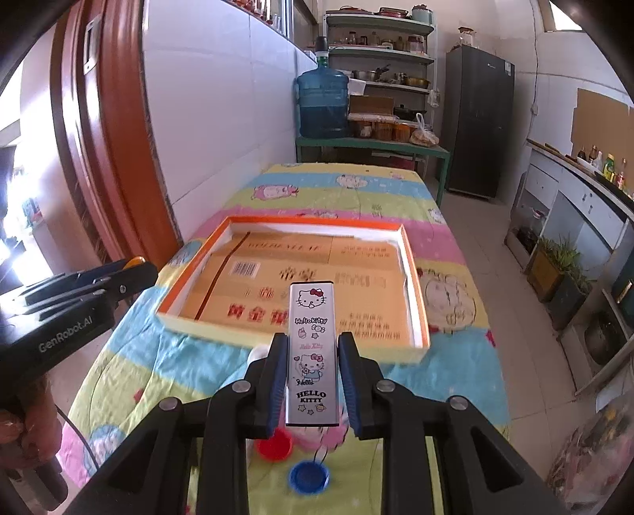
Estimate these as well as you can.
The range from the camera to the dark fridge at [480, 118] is 1410mm.
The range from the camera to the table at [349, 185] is 589mm.
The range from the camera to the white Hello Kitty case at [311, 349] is 116mm.
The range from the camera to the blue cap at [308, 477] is 148mm.
